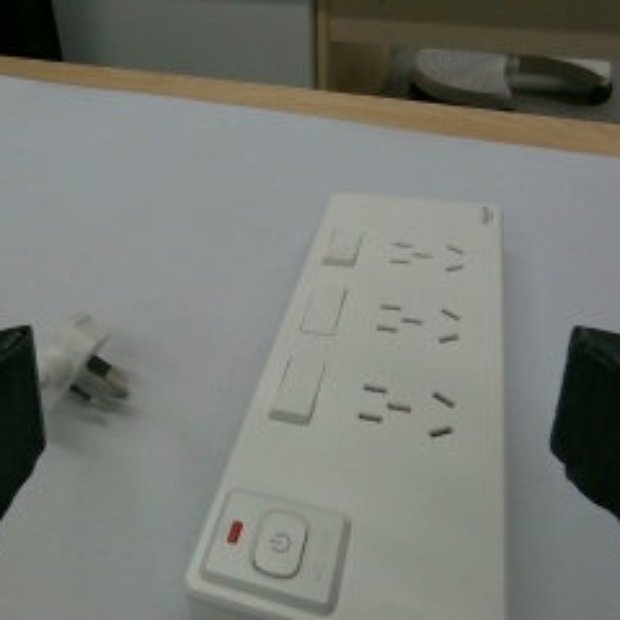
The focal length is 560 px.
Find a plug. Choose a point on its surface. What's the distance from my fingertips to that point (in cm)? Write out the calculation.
Where the fingertips would meet: at (288, 342), depth ~ 11.2 cm
Plug: at (76, 370), depth ~ 21.2 cm
Ahead = object depth - fingertip depth = 21.2 - 11.2 = 10.0 cm
Right of the fingertips ~ -7.2 cm
Down from the fingertips ~ 1.7 cm
Straight-line distance = sqrt(ahead**2 + right**2 + down**2) = sqrt(10.0**2 + (-7.2)**2 + 1.7**2) = 12.4 cm
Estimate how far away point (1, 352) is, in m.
0.08
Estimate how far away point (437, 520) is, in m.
0.16
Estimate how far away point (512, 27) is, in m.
1.24
